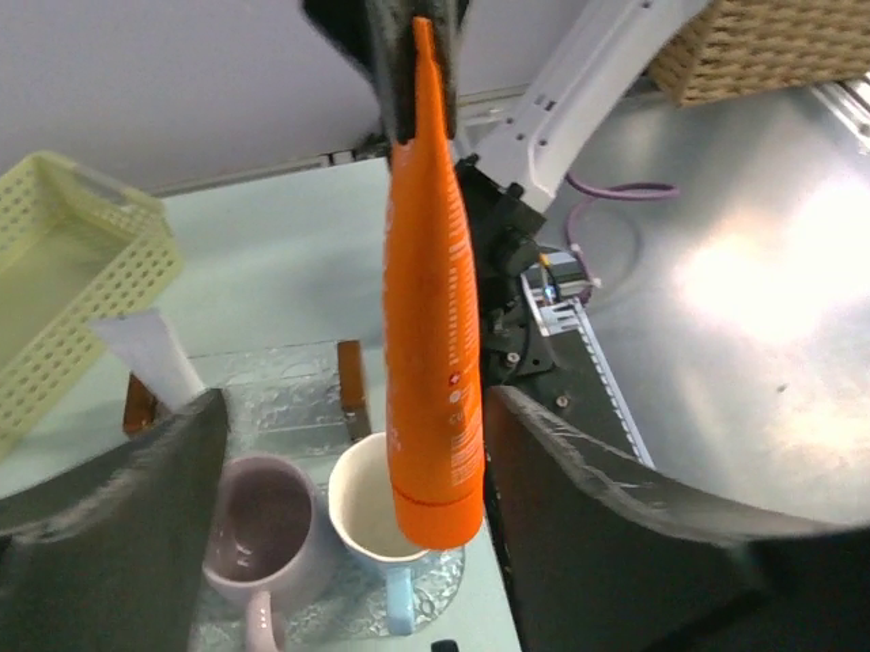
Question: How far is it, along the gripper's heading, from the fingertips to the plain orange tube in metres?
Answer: 0.014 m.

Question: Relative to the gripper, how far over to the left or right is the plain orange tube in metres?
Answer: Right: 0.017 m.

